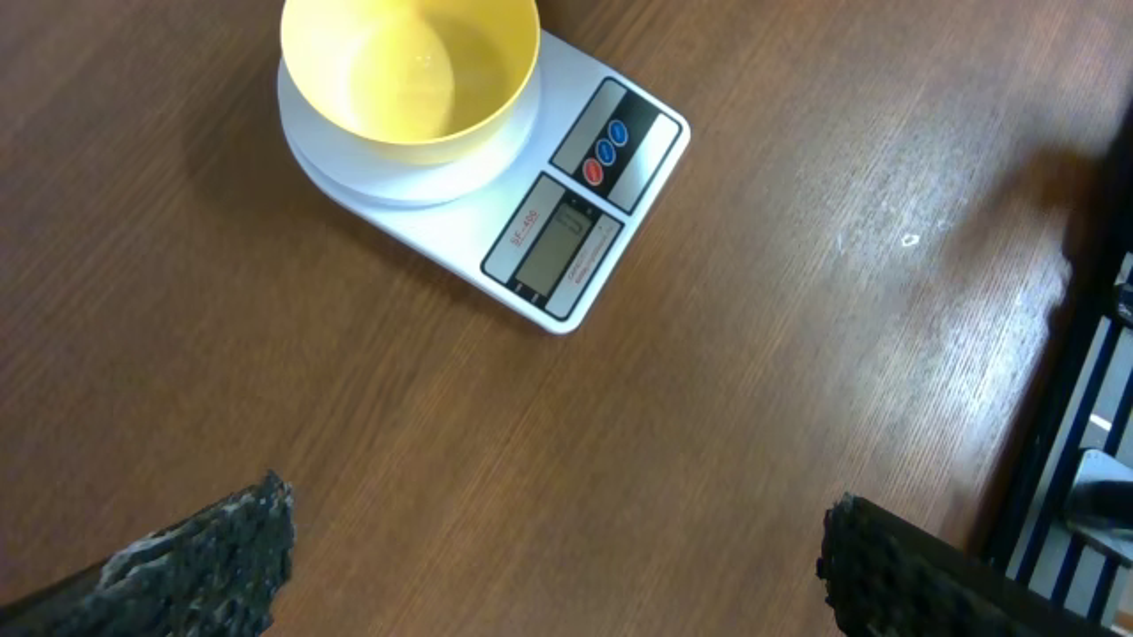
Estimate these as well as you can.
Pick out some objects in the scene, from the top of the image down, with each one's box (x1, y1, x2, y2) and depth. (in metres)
1. yellow bowl: [281, 0, 540, 165]; 0.310 m
2. white digital kitchen scale: [278, 32, 690, 334]; 0.320 m
3. black metal rack: [979, 108, 1133, 625]; 0.330 m

